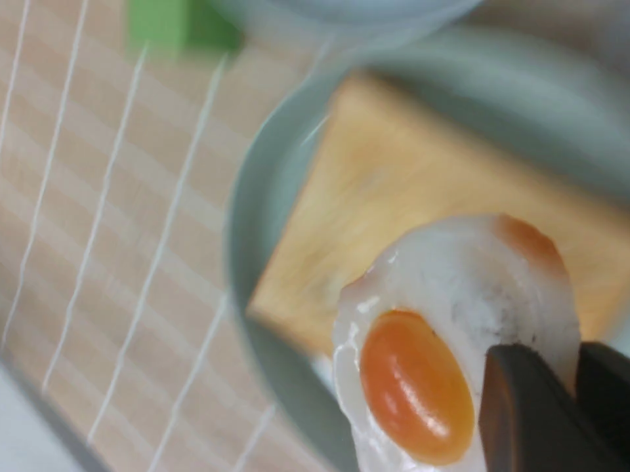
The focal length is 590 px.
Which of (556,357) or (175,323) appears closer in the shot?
(556,357)

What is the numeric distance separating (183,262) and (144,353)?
0.065 m

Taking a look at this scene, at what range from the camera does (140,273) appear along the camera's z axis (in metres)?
0.319

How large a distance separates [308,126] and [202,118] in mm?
68

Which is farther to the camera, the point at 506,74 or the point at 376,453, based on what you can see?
the point at 506,74

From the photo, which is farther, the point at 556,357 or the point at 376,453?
the point at 376,453

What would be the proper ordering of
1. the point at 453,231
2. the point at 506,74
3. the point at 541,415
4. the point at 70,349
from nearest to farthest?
1. the point at 541,415
2. the point at 453,231
3. the point at 506,74
4. the point at 70,349

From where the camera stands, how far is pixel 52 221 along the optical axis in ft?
1.168

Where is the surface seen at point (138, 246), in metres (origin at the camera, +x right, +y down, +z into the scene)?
(-0.094, 0.006, 0.317)

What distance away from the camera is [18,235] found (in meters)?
0.378

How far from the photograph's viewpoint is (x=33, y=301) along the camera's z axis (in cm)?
38.0

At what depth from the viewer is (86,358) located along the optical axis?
0.358 metres

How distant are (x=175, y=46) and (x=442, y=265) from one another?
0.528 ft

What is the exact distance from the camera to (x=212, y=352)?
29.8 centimetres

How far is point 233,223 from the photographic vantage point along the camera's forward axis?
0.812ft

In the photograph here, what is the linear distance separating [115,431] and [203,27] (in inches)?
9.52

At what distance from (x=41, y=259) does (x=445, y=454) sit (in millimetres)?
316

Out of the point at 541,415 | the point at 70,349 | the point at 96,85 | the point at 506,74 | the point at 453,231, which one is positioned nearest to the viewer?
the point at 541,415

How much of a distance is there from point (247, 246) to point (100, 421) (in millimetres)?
183

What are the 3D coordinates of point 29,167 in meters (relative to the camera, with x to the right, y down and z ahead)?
(-0.172, -0.041, 0.361)

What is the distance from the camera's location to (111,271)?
33.3 cm

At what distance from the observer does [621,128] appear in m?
0.181

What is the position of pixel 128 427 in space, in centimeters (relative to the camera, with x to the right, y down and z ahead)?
(-10.9, 11.2, 34.5)
